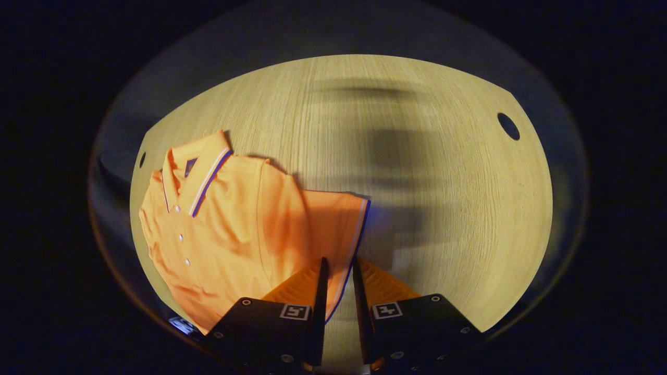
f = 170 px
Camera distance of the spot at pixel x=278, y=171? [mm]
154mm
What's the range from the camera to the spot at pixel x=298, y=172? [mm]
156mm
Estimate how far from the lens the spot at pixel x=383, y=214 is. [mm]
144mm
